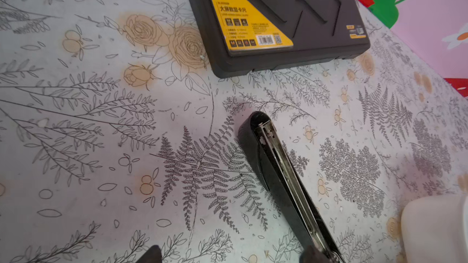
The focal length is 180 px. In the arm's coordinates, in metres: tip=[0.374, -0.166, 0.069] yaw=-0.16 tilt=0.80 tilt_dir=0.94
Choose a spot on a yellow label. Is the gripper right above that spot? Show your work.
Yellow label: at (249, 31)
Spot straight below the gripper: (200, 235)
Offset right in the picture ≈ 0.032 m
Offset up in the picture ≈ 0.168 m
Picture right, in the arm's axes = (cos(yaw), sin(yaw)) = (cos(-0.16), sin(-0.16)) = (0.987, -0.159)
Picture up, in the arm's axes = (-sin(yaw), cos(yaw)) = (0.159, 0.987)
Move = offset right · picture right + offset up · picture up = 0.032 · (0.987, -0.159) + 0.168 · (0.159, 0.987) = (0.058, 0.161) m
New position = tip + move = (0.374, -0.166) + (0.058, 0.161) = (0.432, -0.005) m
Length of the move = √(0.058² + 0.161²) = 0.171 m
Lined up (within 0.02 m)? 0.171 ≥ 0.02, so no
